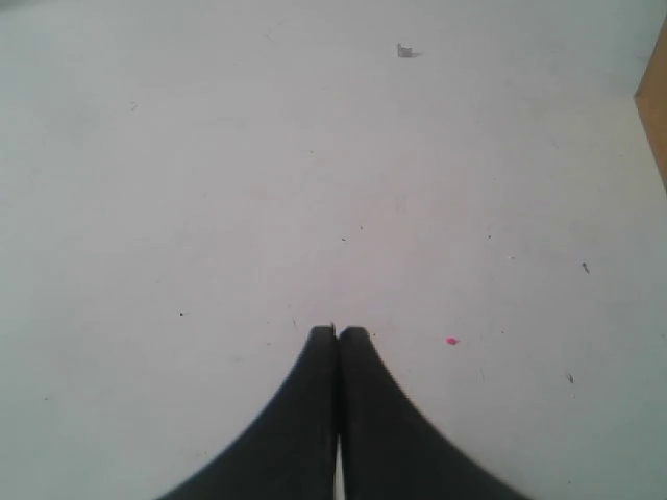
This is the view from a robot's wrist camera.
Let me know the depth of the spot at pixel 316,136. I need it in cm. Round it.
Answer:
41 cm.
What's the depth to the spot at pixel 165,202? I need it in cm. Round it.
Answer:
Close to 36 cm.
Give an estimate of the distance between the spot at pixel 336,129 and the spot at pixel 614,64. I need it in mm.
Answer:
Looks like 263 mm.
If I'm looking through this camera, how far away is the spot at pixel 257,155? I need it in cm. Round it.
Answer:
Approximately 39 cm.
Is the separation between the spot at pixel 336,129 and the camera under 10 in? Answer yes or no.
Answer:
no
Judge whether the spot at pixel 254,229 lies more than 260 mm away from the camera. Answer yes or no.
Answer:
yes
